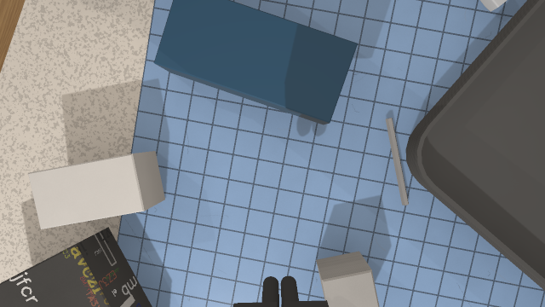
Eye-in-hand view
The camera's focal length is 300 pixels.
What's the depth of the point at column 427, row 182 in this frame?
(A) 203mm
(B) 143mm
(A)

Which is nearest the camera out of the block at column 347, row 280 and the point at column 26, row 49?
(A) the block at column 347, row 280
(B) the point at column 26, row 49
(A)

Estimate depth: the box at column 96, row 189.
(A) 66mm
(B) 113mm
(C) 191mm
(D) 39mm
(C)

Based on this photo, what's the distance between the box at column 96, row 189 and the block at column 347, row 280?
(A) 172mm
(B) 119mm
(A)

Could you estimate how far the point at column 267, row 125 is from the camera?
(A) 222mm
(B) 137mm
(A)

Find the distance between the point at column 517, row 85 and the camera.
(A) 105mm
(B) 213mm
(B)

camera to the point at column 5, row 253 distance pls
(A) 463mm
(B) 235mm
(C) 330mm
(B)

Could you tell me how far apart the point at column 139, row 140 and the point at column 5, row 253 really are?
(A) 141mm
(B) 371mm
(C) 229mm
(A)

